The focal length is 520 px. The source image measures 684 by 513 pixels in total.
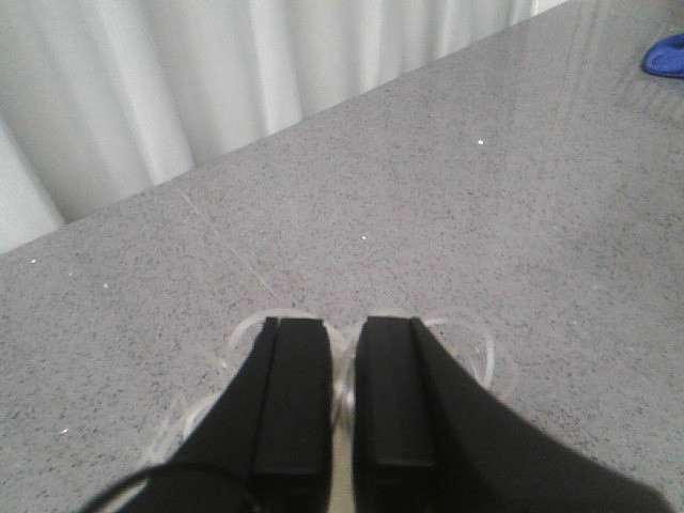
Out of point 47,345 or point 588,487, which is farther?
point 47,345

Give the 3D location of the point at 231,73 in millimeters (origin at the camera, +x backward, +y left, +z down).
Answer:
(-520, 110, -158)

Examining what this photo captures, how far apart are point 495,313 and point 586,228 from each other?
0.125 metres

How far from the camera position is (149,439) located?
1.036 ft

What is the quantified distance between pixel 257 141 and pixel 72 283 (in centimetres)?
23.3

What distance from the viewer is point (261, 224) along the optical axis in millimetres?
457

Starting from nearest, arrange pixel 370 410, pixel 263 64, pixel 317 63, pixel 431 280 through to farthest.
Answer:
1. pixel 370 410
2. pixel 431 280
3. pixel 263 64
4. pixel 317 63

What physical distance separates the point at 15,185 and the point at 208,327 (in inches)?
8.16

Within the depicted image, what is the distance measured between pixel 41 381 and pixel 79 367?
0.96 inches

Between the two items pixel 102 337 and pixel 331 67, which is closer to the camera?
pixel 102 337

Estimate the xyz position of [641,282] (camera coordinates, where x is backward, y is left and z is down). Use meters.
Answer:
(-0.385, -0.218, 0.036)

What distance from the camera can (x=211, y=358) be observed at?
35.6 centimetres

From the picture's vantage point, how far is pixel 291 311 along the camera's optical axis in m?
0.382

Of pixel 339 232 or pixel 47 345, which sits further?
pixel 339 232

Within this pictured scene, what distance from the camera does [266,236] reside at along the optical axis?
44.5 centimetres

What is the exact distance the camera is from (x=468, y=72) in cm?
64.8

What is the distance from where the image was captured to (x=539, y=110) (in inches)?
22.51

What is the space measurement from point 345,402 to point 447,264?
1.002ft

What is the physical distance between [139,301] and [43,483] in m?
0.135

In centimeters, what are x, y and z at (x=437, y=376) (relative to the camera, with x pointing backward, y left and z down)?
(-8.9, -1.6, 2.4)

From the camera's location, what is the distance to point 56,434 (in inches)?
12.68

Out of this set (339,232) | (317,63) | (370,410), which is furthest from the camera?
(317,63)

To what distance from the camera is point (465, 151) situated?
52.3 centimetres
